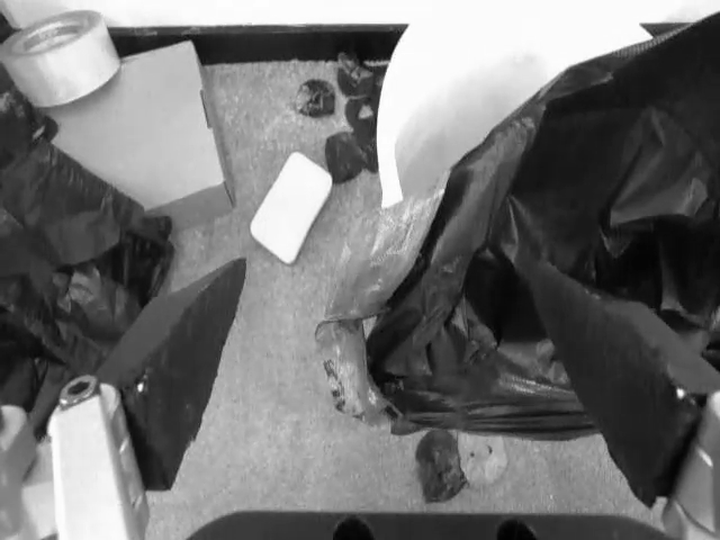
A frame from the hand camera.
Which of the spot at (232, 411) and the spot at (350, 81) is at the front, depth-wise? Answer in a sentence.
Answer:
The nearer one is the spot at (232, 411).
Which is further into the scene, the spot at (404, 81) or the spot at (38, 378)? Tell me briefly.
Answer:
Farther: the spot at (38, 378)
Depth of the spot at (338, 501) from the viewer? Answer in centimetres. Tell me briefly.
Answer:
Approximately 42.8 cm.
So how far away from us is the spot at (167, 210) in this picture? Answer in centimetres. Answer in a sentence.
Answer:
The spot at (167, 210) sits about 46.9 cm away.
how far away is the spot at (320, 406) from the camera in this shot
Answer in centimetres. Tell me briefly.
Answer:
Roughly 45.7 cm.
